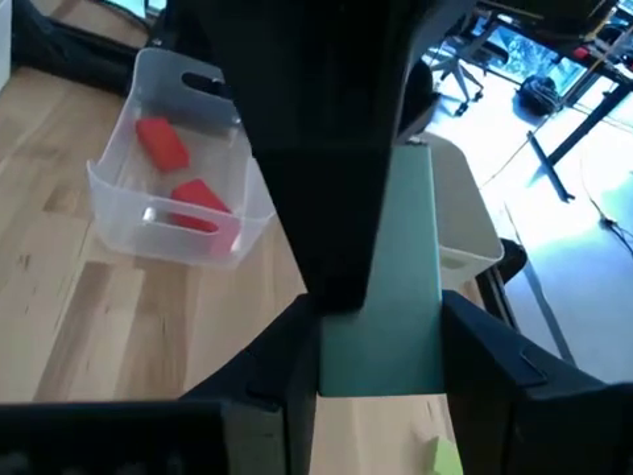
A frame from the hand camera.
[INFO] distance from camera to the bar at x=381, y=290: 10 centimeters
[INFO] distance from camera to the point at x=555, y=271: 216 centimeters
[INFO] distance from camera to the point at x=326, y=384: 9 centimeters
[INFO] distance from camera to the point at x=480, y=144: 279 centimeters
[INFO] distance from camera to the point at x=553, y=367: 7 centimeters
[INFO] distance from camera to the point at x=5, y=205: 34 centimeters
